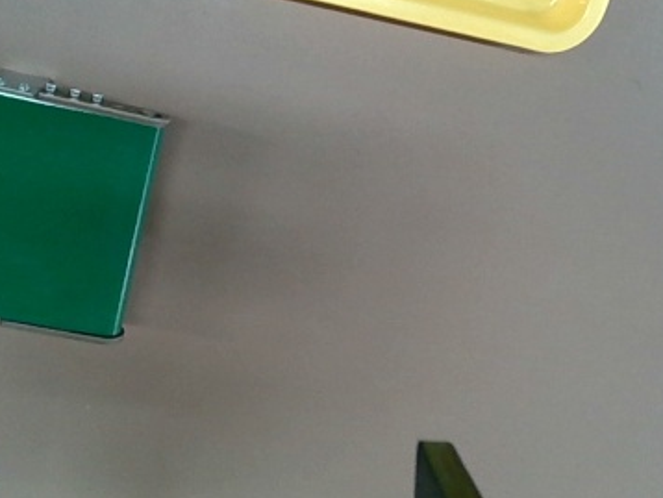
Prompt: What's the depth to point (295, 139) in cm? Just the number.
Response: 52.5

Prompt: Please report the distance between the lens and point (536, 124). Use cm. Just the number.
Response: 55.7

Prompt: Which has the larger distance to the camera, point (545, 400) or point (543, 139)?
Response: point (545, 400)

